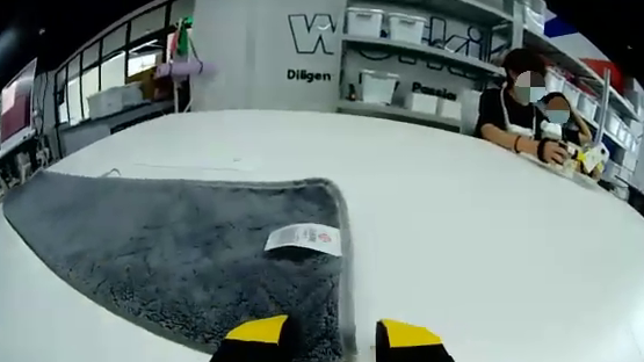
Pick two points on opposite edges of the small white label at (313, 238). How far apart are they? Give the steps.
Real span ≈ 5.0 cm
Opposite edges: (269, 235), (340, 240)
Span in the image = √((340 - 269)² + (240 - 235)²) = 71 px
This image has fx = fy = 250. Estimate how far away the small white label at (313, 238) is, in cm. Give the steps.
Distance from the camera = focal length · real span / span in the image = 250 · 5.0 / 71 = 17.6 cm
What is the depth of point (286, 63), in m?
2.197
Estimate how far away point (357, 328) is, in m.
0.127
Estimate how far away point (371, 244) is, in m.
0.198
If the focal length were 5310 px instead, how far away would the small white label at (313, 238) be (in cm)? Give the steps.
Distance from the camera = focal length · real span / span in the image = 5310 · 5.0 / 71 = 373.9 cm
